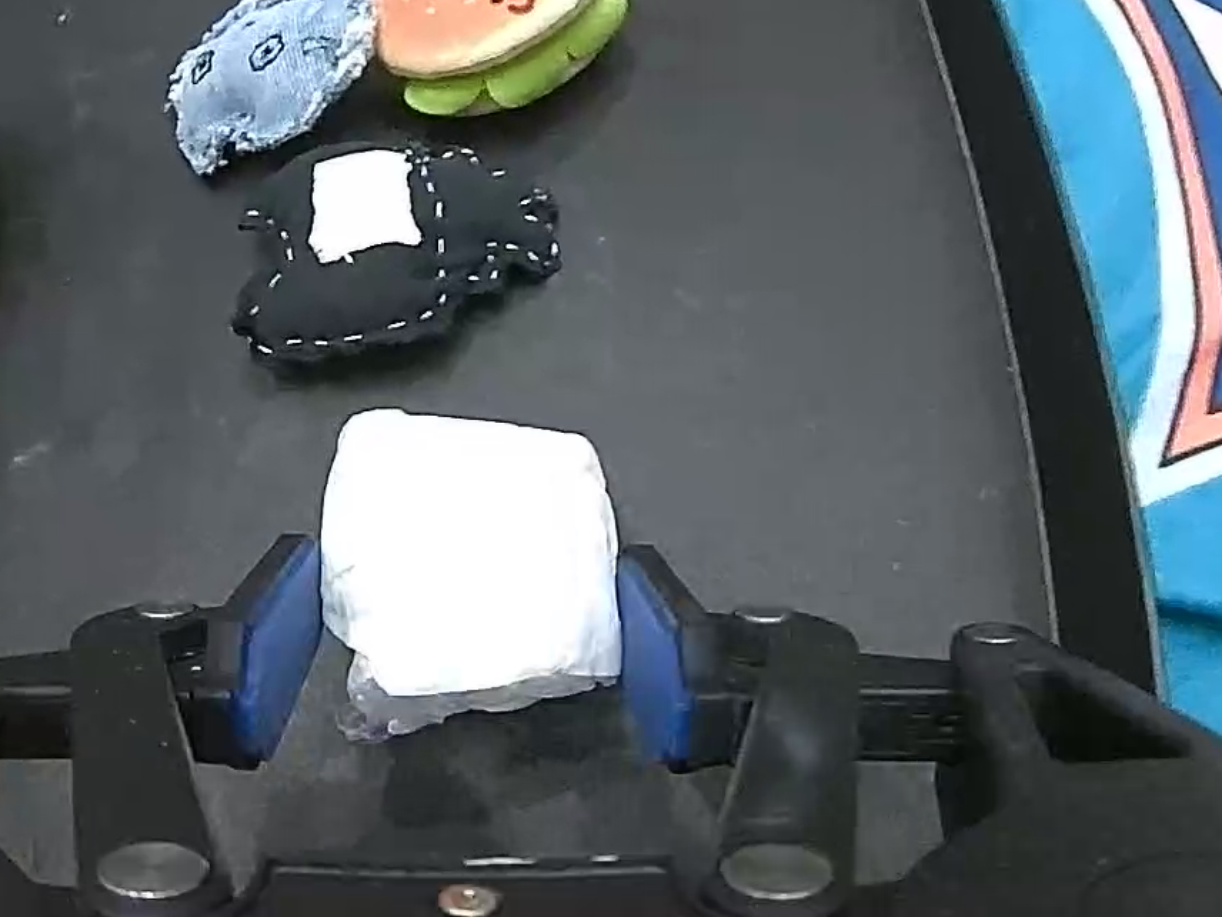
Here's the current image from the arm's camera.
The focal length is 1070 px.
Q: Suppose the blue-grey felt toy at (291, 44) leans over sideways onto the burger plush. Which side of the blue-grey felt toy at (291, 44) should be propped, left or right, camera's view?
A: right
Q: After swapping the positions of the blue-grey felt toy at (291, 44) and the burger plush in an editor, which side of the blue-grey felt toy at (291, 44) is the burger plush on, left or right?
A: left
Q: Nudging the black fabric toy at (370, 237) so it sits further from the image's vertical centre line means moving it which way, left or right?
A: left
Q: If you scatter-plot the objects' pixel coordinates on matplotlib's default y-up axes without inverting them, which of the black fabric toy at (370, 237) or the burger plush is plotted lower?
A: the burger plush
